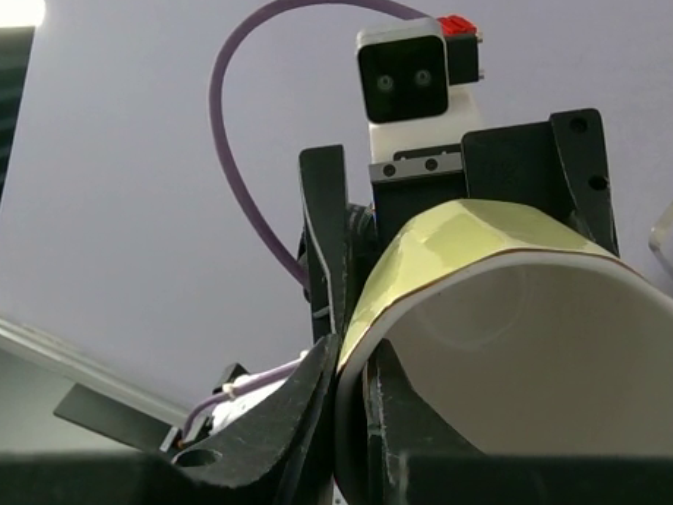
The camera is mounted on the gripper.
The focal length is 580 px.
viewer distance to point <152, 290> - 856 millimeters.
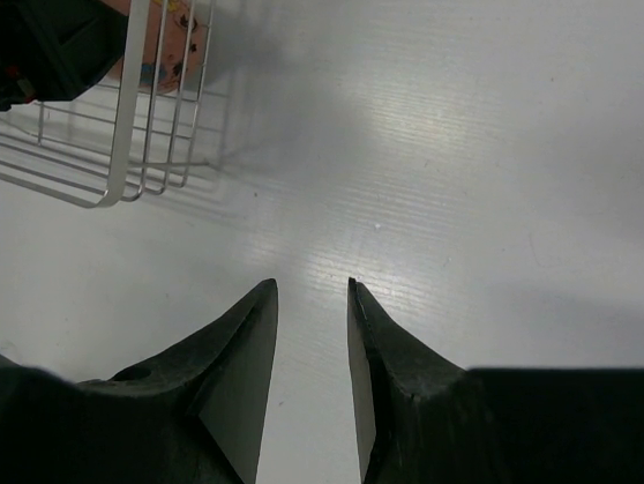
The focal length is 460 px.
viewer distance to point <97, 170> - 457 millimeters.
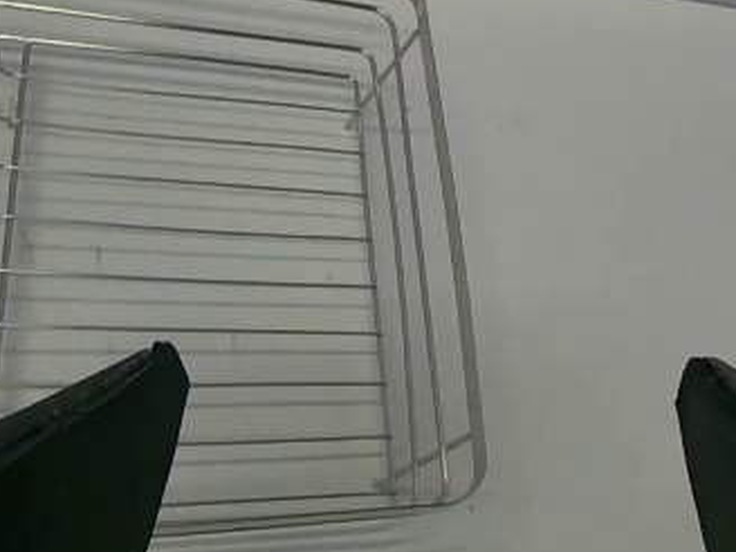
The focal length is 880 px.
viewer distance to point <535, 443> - 518 millimeters.
